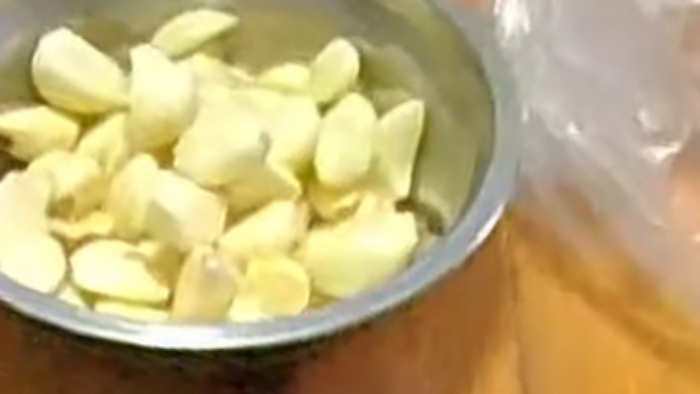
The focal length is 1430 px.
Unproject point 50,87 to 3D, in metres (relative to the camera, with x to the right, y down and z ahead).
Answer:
(-0.094, -0.034, 0.441)

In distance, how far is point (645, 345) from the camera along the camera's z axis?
41.6cm

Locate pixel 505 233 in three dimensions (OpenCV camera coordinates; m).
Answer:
(0.046, 0.011, 0.435)

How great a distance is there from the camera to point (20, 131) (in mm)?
434

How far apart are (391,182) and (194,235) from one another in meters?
0.068

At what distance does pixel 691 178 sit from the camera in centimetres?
45.1

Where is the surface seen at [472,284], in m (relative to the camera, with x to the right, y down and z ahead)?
(0.035, 0.025, 0.423)

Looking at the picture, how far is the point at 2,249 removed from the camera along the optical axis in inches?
15.24

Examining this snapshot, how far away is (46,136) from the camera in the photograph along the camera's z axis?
43.8 centimetres

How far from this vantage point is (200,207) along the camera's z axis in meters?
0.395

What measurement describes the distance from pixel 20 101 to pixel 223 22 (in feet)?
0.233

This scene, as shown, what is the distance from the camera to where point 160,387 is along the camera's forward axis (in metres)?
0.384

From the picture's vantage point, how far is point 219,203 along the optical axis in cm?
40.4

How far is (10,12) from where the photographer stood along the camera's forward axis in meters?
0.422
